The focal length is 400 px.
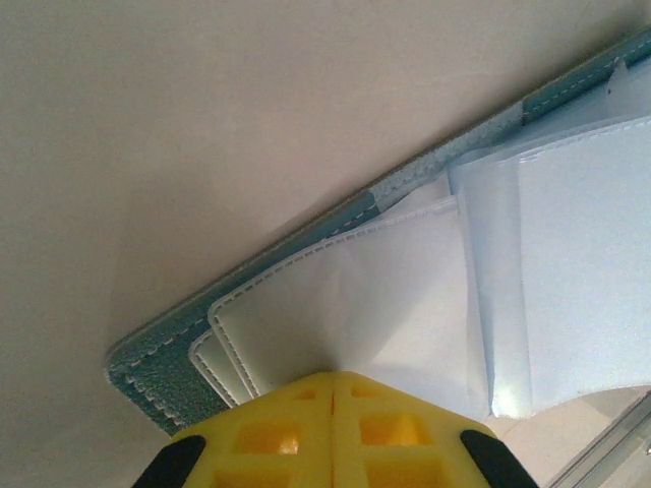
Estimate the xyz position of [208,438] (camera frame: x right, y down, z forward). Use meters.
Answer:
(-0.019, 0.031, 0.064)

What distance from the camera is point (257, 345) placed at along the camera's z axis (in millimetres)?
80

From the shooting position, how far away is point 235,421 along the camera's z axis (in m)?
0.07

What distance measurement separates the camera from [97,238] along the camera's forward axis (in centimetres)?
6.0

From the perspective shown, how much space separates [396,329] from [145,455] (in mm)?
60

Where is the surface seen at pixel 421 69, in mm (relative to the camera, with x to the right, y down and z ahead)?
(19, -34, 78)

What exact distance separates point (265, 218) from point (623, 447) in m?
0.32

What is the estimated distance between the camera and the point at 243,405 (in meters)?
0.07

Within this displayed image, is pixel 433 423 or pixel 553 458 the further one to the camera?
pixel 553 458

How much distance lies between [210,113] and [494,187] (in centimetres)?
6.6

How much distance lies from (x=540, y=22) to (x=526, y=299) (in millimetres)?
69

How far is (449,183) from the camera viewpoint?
0.09 meters

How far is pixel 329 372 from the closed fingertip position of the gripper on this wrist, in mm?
8

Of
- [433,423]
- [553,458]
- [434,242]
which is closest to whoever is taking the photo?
[433,423]

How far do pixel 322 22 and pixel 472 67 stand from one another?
0.04 metres

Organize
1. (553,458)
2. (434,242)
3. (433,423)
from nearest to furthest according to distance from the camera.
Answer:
(433,423)
(434,242)
(553,458)

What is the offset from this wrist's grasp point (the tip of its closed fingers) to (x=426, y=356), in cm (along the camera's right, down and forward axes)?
(2.5, -0.5, 1.3)

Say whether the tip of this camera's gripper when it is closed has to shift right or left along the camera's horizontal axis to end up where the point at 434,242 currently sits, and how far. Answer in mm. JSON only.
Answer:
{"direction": "right", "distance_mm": 24}

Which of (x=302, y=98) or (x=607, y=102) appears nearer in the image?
(x=302, y=98)

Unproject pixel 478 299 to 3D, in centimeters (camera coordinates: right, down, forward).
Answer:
(4.1, 1.5, 10.8)

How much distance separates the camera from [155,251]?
65 mm

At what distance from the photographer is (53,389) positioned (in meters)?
0.07

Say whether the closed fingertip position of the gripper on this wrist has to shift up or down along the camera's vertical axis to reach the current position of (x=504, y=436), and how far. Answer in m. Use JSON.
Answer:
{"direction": "down", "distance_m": 0.046}

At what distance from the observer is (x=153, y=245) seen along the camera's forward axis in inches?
2.54

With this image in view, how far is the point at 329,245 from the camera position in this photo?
0.08 meters

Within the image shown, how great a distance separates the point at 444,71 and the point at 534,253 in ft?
0.18

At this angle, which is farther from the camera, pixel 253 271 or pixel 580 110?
pixel 580 110
